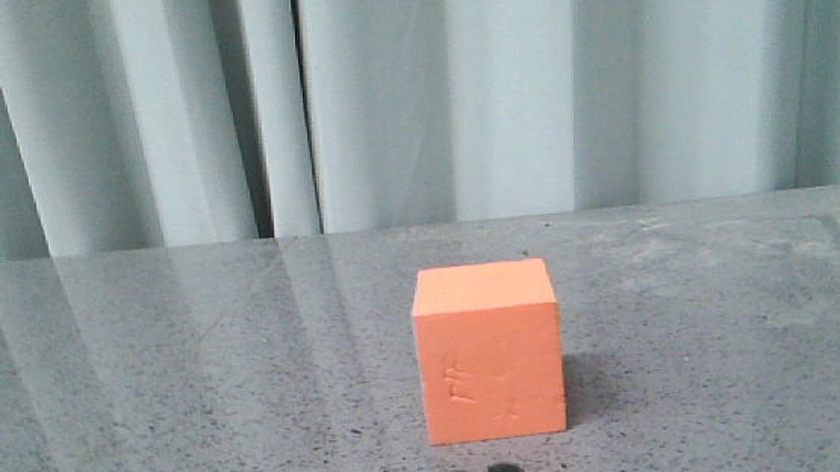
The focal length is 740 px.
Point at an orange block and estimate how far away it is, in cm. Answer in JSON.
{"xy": [486, 316], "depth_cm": 30.1}
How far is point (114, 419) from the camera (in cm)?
37.9
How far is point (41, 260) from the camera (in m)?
0.688
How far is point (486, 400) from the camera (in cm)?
31.5
